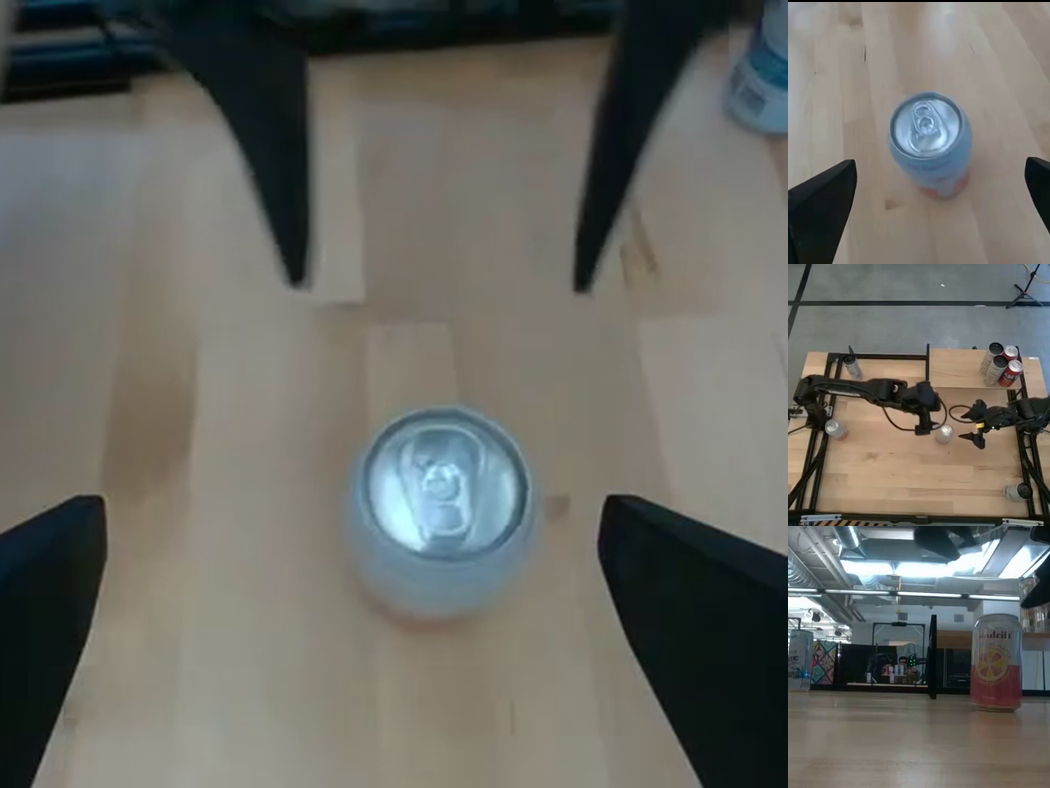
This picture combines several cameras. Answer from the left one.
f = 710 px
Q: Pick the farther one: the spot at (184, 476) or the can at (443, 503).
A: The spot at (184, 476), by depth.
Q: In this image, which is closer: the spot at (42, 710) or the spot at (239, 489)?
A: It looks like the spot at (42, 710) is nearer.
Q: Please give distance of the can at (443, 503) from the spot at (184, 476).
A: About 17.5 centimetres.
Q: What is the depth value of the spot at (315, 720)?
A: Maybe 31.2 centimetres.
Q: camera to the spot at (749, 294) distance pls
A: It's about 40.6 centimetres away.
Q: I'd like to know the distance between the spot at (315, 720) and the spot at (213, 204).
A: Looks like 29.6 centimetres.
